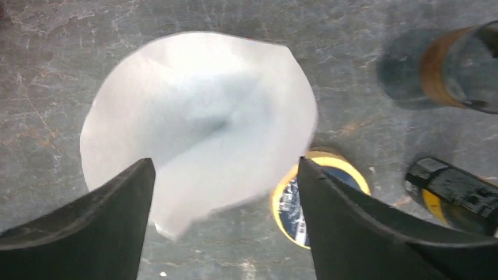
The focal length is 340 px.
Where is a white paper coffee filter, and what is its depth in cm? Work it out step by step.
Location: (204, 105)
Endpoints: (85, 178), (303, 72)
Size in the image = sqrt((303 - 85)**2 + (178 - 72)**2) = 242 px
Actual size ~ 12.4 cm
Distance = focal length * actual size / size in the image = 340 * 12.4 / 242 = 17.4 cm
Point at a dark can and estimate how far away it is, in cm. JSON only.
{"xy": [481, 208], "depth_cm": 28.1}
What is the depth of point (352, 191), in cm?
10.6
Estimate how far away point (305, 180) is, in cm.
13.5
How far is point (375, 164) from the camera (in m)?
0.402
